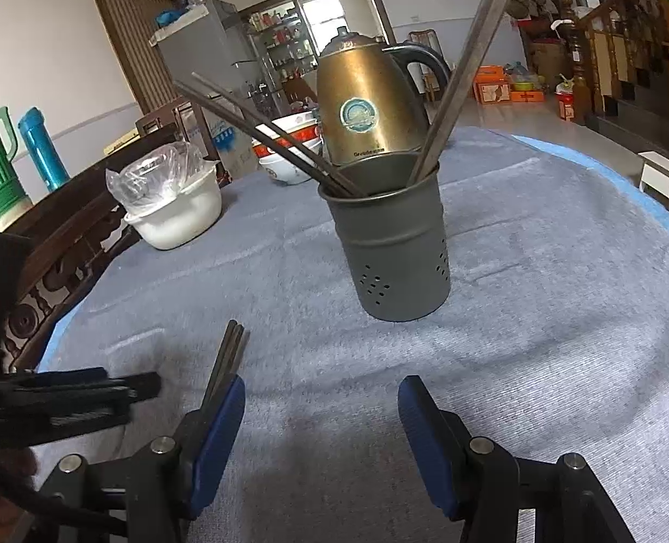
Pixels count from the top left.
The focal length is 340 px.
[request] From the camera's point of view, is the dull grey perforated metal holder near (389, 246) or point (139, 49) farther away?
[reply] point (139, 49)
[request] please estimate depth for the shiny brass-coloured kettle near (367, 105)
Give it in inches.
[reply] 16.1 inches
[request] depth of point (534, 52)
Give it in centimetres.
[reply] 320.7 centimetres
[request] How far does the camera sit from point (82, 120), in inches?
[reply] 57.7 inches
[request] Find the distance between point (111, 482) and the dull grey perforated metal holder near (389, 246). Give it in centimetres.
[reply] 18.1 centimetres
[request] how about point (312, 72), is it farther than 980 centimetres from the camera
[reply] no
